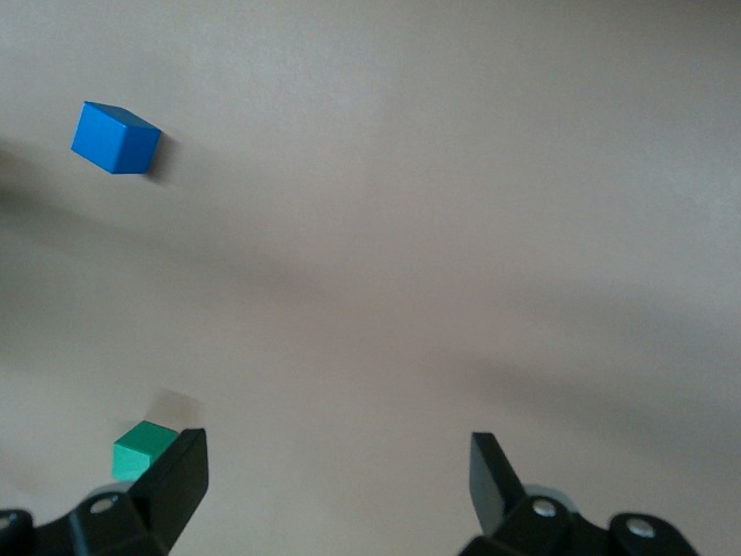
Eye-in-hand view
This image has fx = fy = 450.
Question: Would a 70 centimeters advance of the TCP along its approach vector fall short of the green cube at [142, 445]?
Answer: Nope

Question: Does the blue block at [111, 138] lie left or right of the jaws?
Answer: Left

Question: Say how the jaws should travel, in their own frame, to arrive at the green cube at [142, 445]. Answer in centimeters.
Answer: Left: 25.0 centimeters / down: 16.9 centimeters / forward: 33.0 centimeters

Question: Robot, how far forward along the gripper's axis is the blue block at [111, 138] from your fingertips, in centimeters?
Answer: 27.3 centimeters

